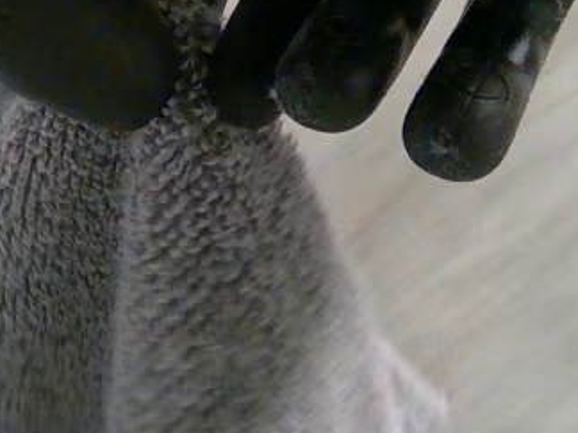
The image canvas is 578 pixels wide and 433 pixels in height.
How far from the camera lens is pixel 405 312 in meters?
0.571

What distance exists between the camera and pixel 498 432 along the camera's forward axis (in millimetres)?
539

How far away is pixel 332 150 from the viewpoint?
0.606 metres

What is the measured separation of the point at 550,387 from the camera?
0.532m

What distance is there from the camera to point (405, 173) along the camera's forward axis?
585 millimetres

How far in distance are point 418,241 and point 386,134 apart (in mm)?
93

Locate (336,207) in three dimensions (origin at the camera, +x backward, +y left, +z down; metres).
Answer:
(-0.600, -0.039, -0.008)

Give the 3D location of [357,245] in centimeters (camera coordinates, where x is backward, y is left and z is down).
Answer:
(-58.9, -5.6, 2.3)

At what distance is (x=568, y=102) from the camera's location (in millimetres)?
551

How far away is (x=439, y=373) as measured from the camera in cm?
55.7

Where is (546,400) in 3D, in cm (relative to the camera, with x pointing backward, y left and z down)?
(-53.1, -18.7, 13.3)

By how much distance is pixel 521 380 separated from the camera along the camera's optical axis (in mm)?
538

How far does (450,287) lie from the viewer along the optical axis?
562 mm
